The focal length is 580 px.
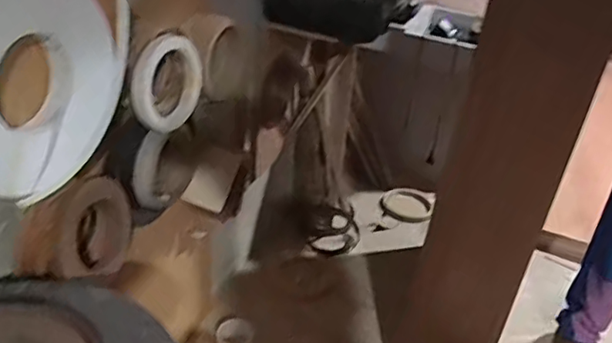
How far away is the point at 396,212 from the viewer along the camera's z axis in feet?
8.004

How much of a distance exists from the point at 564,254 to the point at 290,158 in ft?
4.137

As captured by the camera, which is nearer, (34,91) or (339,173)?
(34,91)

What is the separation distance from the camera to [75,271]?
39.99 inches

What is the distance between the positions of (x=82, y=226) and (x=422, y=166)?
154.1 cm

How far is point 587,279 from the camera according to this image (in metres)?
1.789

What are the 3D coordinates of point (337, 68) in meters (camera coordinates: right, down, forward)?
(0.112, -0.370, 2.098)

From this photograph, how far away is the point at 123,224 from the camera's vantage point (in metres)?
1.176

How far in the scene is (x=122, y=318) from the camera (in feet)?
2.836

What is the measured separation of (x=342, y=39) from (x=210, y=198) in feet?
2.378

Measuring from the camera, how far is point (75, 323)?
2.784ft

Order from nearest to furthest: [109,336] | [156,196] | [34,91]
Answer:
[109,336] → [34,91] → [156,196]

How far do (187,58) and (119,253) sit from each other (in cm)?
42.1

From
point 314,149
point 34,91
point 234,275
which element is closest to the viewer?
point 34,91

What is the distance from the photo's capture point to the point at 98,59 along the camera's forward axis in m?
0.962

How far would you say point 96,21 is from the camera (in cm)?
95.9

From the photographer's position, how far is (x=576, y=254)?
248.0 cm

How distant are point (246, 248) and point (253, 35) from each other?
75.8 cm

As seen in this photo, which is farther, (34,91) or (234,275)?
(234,275)

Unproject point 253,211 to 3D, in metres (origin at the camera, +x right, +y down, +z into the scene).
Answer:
(-0.186, 0.140, 2.052)

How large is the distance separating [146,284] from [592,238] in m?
1.757

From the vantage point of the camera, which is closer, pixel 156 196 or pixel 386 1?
pixel 156 196

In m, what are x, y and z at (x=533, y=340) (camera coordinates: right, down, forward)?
(0.766, 0.569, 1.961)
